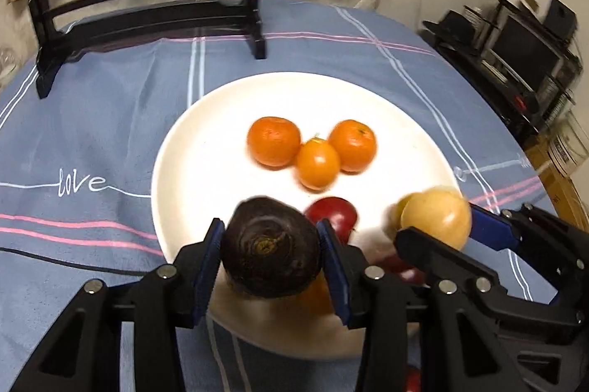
**Question:** Jaw opening for the orange at (313, 148)?
**Answer:** Roughly 1.4 inches

**Question:** Could you estimate how far the orange at (313, 148) is from the camera?
**Answer:** Roughly 7.4 inches

**Question:** For this image, determine the depth of the dark fruit at (270, 248).
**Answer:** Roughly 3.9 inches

**Question:** I want to know how far the dark fruit at (270, 248) is from the orange at (313, 148).
**Answer:** Roughly 4.1 inches

